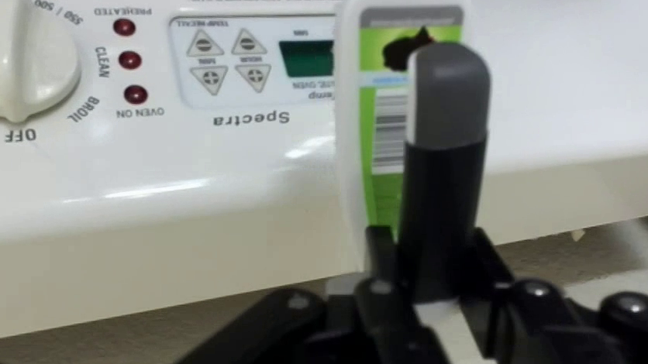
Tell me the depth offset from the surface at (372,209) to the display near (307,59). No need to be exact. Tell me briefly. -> By about 102mm.
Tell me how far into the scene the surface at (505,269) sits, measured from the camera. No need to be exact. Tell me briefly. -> 139mm from the camera.
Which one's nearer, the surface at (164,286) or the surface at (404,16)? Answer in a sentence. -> It's the surface at (404,16).
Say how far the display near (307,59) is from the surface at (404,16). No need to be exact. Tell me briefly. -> Somewhere around 121mm.
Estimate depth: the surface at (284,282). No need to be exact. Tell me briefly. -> 284mm.
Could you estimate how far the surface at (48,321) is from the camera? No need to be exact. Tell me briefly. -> 245mm, roughly.
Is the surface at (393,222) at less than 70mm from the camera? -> no
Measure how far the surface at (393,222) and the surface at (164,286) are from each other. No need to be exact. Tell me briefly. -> Around 128mm, point to point.
